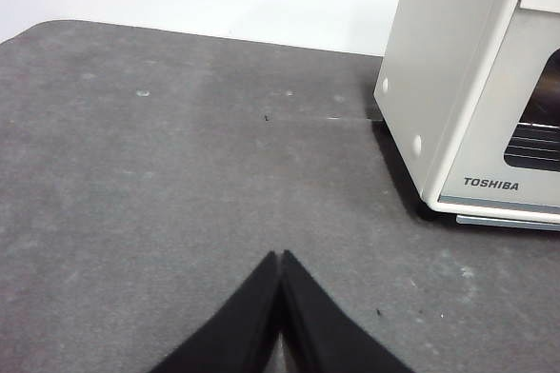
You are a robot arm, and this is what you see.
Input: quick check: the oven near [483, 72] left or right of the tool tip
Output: Right!
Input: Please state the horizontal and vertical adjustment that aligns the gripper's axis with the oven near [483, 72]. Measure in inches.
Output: 4.9 inches right, 1.0 inches up.
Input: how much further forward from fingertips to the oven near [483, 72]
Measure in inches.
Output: 6.5 inches forward.
